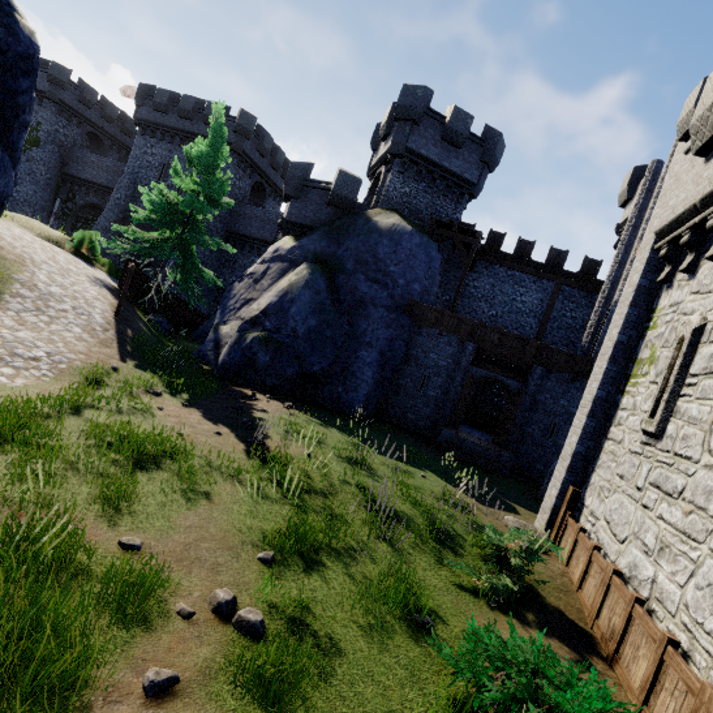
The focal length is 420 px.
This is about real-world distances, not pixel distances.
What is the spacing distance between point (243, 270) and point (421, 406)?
23325 mm

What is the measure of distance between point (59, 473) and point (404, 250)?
57.2 ft

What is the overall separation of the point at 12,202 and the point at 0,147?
3471 centimetres

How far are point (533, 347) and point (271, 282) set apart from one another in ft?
41.2

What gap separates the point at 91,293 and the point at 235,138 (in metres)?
23.6

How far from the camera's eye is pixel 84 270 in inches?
750

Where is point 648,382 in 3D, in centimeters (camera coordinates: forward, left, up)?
(881, -638, -56)

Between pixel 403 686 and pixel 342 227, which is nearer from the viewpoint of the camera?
pixel 403 686

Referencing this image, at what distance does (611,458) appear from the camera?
30.4 feet

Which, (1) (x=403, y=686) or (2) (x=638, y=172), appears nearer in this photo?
(1) (x=403, y=686)

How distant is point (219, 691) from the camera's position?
3766 millimetres

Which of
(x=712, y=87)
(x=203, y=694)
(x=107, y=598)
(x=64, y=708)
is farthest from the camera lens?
(x=712, y=87)

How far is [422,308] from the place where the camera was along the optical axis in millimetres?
19529

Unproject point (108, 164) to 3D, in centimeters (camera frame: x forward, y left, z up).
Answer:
(4146, 2380, 1852)

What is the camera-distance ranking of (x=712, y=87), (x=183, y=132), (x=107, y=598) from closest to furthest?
1. (x=107, y=598)
2. (x=712, y=87)
3. (x=183, y=132)

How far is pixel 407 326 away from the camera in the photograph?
769 inches

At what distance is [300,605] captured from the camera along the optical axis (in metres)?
5.08

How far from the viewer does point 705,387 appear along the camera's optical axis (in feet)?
21.9

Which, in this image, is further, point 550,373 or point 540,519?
point 550,373

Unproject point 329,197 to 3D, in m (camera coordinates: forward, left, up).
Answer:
(22.37, 1.41, 8.49)

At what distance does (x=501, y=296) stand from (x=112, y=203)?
33.4 meters

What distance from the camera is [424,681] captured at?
4666 mm

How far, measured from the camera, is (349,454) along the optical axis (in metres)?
11.3
